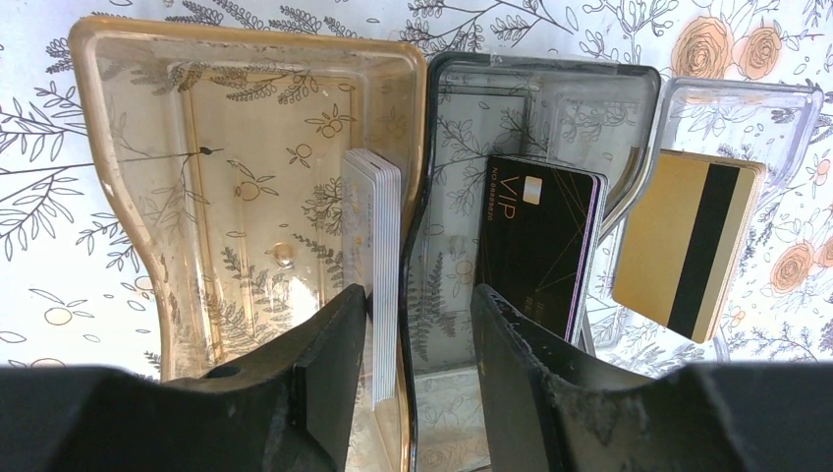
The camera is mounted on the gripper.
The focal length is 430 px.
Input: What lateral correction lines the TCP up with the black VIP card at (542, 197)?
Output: The side offset from the fingertips to the black VIP card works out to 4.9cm to the right.
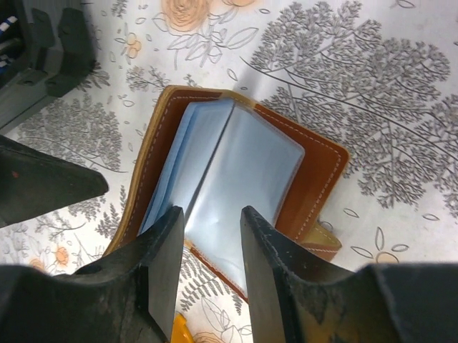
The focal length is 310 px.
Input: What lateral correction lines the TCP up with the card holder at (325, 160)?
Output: The side offset from the fingertips to the card holder at (325, 160) works out to 5.4cm to the right.
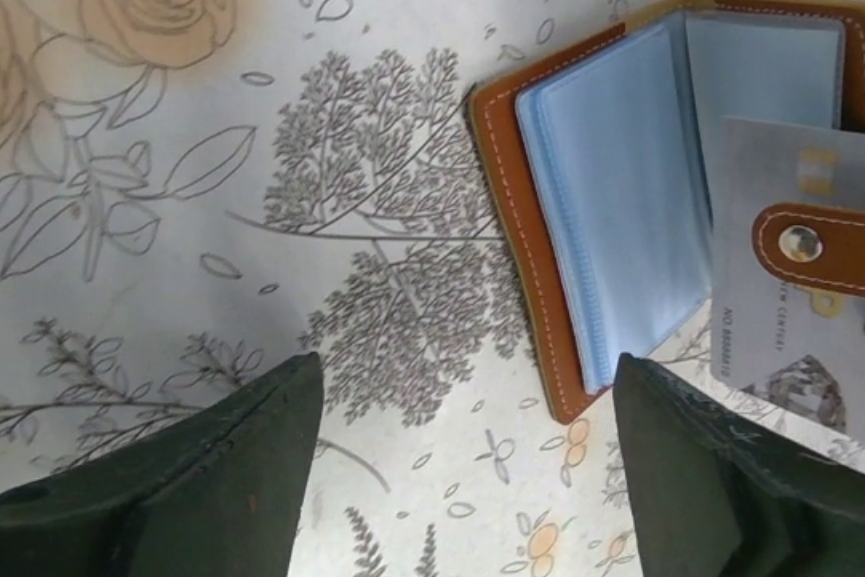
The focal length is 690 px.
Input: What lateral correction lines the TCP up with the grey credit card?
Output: The side offset from the fingertips to the grey credit card works out to 9.0cm to the right.
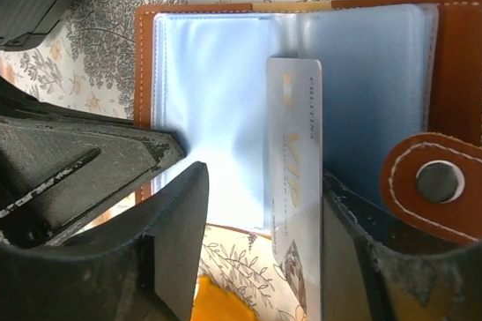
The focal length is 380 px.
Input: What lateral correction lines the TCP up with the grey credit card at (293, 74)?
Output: The side offset from the fingertips to the grey credit card at (293, 74) works out to 1.2cm to the right.
